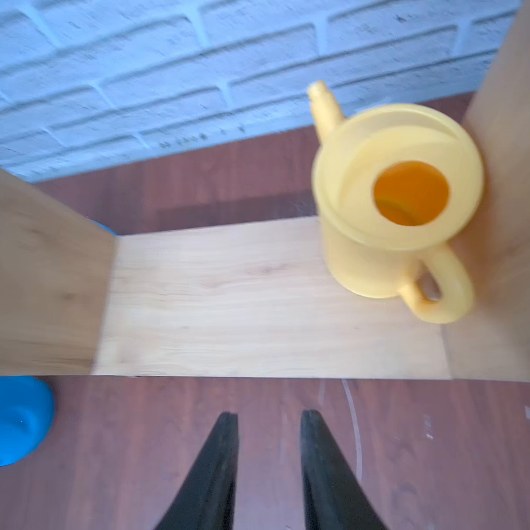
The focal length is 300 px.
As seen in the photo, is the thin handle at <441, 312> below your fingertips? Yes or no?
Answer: no
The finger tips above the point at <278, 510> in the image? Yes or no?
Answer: yes
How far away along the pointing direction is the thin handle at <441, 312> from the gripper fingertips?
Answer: 97 millimeters
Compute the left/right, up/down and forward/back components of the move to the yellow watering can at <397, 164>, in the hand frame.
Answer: right 74 millimeters, then up 56 millimeters, then forward 123 millimeters
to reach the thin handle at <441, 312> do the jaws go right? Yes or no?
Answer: yes
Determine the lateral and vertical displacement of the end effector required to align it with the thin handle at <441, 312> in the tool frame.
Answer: right 109 millimeters, then down 26 millimeters
